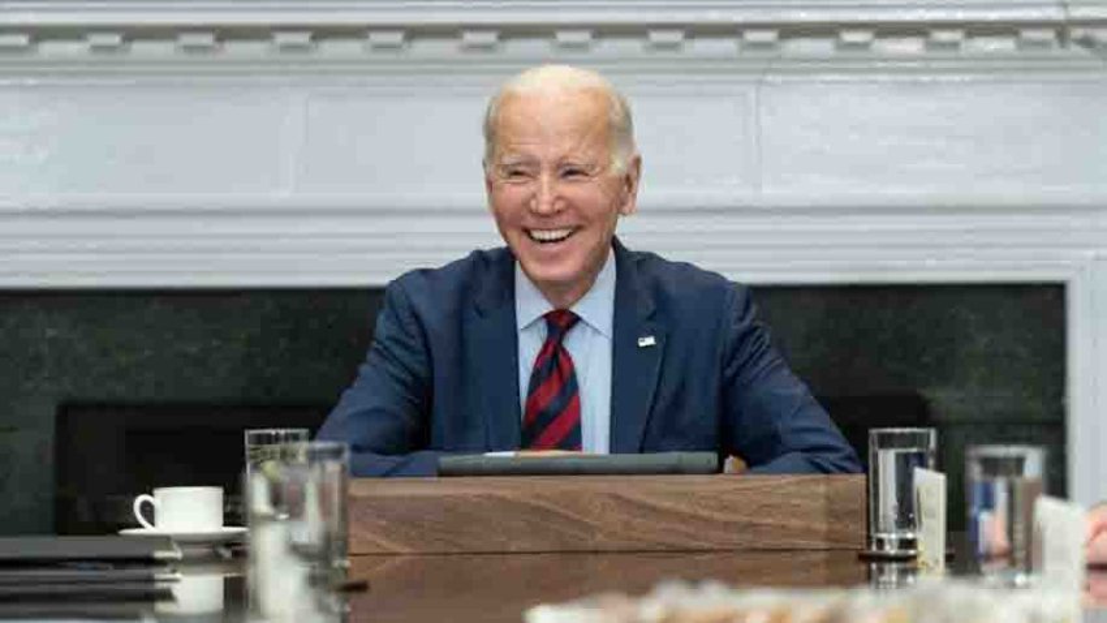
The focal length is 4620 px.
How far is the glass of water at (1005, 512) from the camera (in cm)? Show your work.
Endpoints: (1006, 444), (1006, 579)
Actual size ≈ 8.8 cm
Apparent size = 579 − 444 = 135 px
Depth = focal length × actual size / apparent size = 4620 × 8.8 / 135 = 301.2 cm
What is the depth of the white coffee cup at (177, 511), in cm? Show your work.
Endpoints: (132, 508), (223, 508)
Actual size ≈ 10.3 cm
Apparent size = 223 − 132 = 91 px
Depth = focal length × actual size / apparent size = 4620 × 10.3 / 91 = 522.9 cm
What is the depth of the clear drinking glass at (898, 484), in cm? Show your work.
Endpoints: (902, 427), (900, 557)
Actual size ≈ 12.4 cm
Apparent size = √((902 − 900)² + (557 − 427)²) = 130 px
Depth = focal length × actual size / apparent size = 4620 × 12.4 / 130 = 440.7 cm
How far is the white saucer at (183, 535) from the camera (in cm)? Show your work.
Endpoints: (119, 535), (246, 535)
Actual size ≈ 13.6 cm
Apparent size = 246 − 119 = 127 px
Depth = focal length × actual size / apparent size = 4620 × 13.6 / 127 = 494.7 cm
